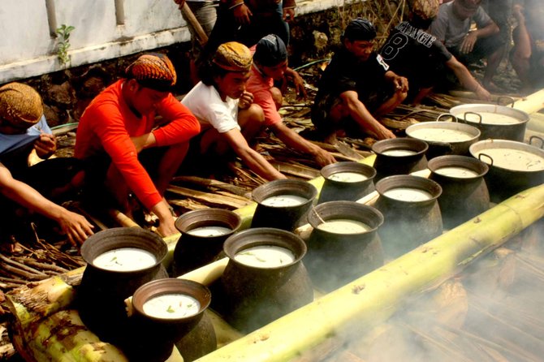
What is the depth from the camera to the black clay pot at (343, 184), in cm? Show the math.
Edges: (320, 173), (376, 173)
Actual size across the view ≈ 33.0 cm
Size in pixels = 376 - 320 = 56 px
Focal length ≈ 590 px
Depth = focal length · actual size / size in pixels = 590 · 33.0 / 56 = 347.7 cm
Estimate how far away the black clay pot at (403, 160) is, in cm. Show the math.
Edges: (371, 148), (428, 148)
Actual size across the view ≈ 36.7 cm
Size in pixels = 428 - 371 = 57 px
Depth = focal length · actual size / size in pixels = 590 · 36.7 / 57 = 379.9 cm
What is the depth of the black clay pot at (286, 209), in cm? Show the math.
Edges: (251, 194), (317, 194)
Actual size across the view ≈ 35.3 cm
Size in pixels = 317 - 251 = 66 px
Depth = focal length · actual size / size in pixels = 590 · 35.3 / 66 = 315.6 cm
